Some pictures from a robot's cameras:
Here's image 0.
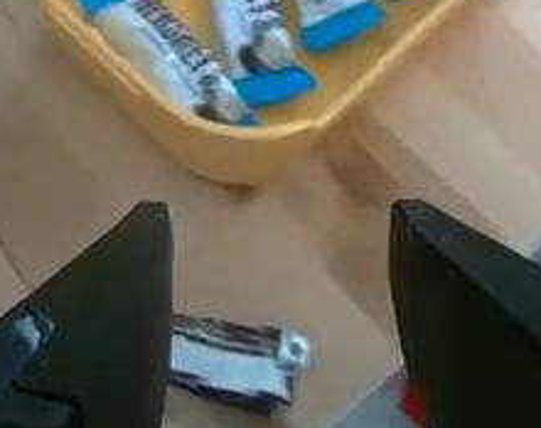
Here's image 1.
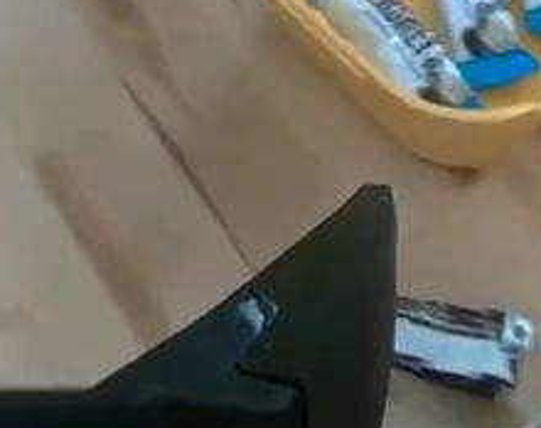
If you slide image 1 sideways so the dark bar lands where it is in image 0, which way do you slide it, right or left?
Left.
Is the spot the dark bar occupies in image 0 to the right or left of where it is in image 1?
Left.
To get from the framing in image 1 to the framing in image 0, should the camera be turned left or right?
Right.
